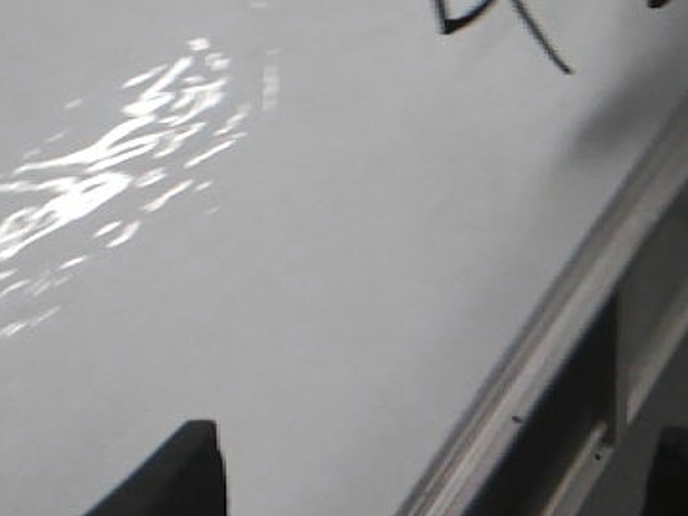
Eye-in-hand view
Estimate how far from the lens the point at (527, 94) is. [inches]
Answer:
11.5 in
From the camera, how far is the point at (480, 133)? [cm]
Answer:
28.5 cm
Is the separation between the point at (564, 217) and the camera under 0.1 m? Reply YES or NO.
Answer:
NO
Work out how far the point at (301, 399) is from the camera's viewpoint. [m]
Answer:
0.260 m
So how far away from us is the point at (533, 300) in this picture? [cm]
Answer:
29.5 cm
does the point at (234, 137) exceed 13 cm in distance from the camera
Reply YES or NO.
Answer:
YES
